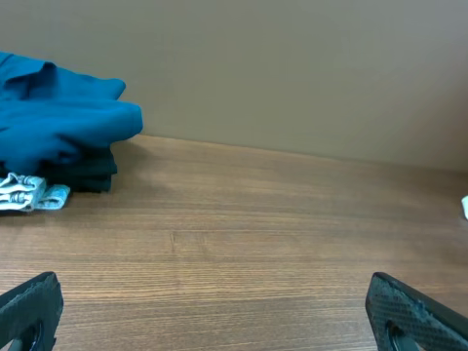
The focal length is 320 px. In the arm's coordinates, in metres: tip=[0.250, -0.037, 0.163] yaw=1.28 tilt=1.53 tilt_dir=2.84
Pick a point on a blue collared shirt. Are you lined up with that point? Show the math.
Blue collared shirt: at (26, 111)
Going straight down, the gripper lands: below the picture
Error right in the picture ~ -0.203 m
Error up in the picture ~ 0.282 m
Picture right, in the arm's axes = (cos(yaw), sin(yaw)) = (cos(1.28), sin(1.28)) = (0.287, 0.958)
Picture up, in the arm's axes = (-sin(yaw), cos(yaw)) = (-0.958, 0.287)
Move = error right * picture right + error up * picture up = -0.203 * (0.287, 0.958) + 0.282 * (-0.958, 0.287) = (-0.328, -0.114) m
Target = tip + move = (0.250, -0.037) + (-0.328, -0.114) = (-0.078, -0.151) m
Length of the move = sqrt((-0.328)**2 + (-0.114)**2) = 0.347 m
Lined up (within 0.02 m)? 0.347 >= 0.02, so no
